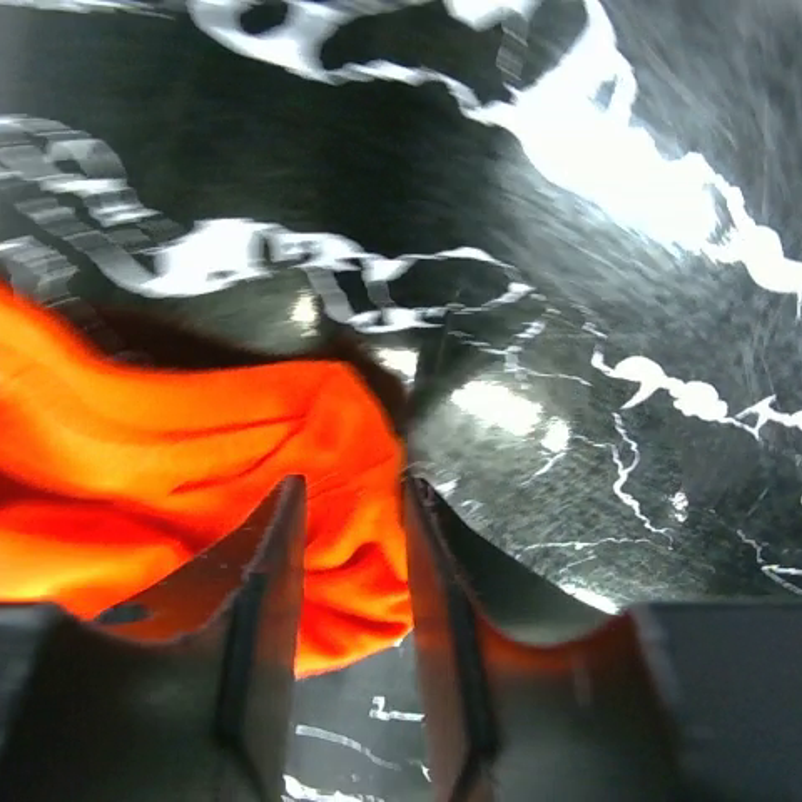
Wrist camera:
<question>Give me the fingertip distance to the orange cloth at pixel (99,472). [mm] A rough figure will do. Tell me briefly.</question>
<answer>64 millimeters, roughly.</answer>
